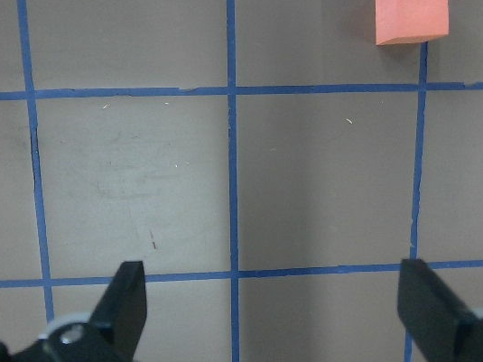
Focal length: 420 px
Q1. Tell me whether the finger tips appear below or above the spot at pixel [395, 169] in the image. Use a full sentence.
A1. In the image, the finger tips are below the spot at pixel [395, 169].

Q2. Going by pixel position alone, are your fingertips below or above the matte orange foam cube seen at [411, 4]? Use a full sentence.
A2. In the 2D image, the fingertips are below the matte orange foam cube seen at [411, 4].

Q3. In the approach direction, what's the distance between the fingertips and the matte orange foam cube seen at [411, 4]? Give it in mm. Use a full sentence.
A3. Depth-wise, along the approach, the matte orange foam cube seen at [411, 4] lies in front of the fingers by 334 millimeters.

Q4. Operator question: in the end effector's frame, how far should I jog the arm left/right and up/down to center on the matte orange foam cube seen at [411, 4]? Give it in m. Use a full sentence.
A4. The sideways and vertical offset from the gripper's axis to the matte orange foam cube seen at [411, 4] is 0.164 meters to the right and 0.148 meters up.

